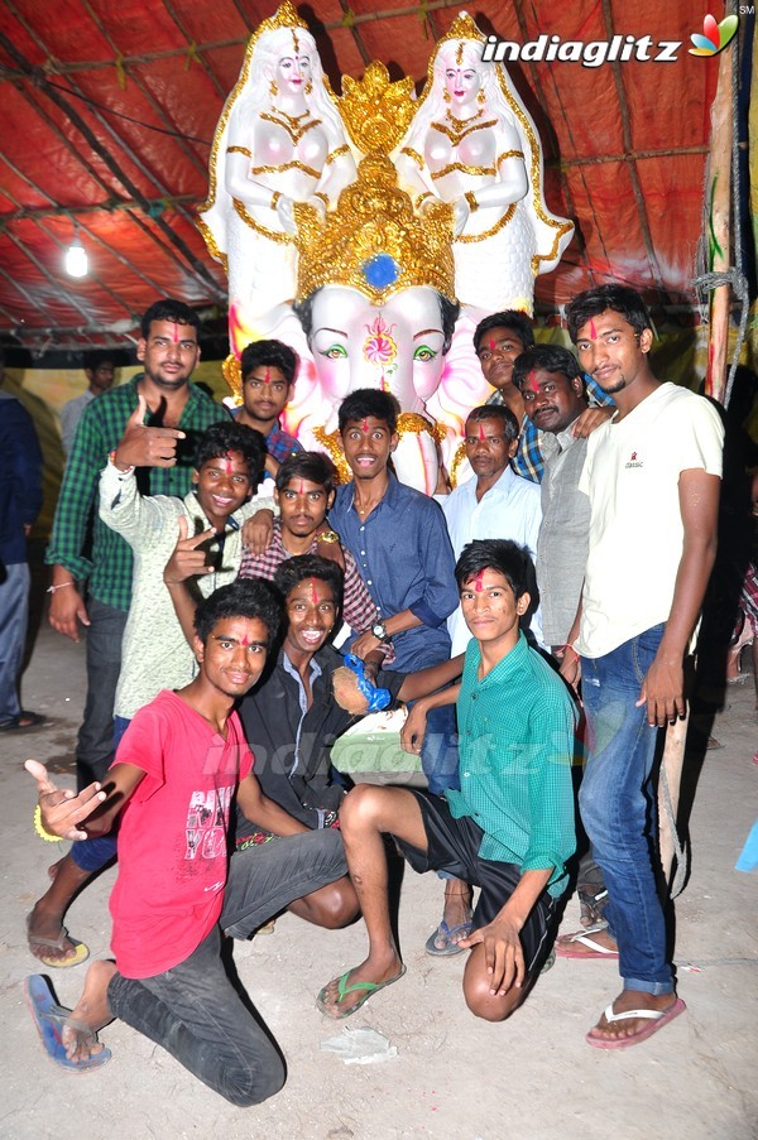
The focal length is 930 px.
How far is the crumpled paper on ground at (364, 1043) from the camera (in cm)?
230.3
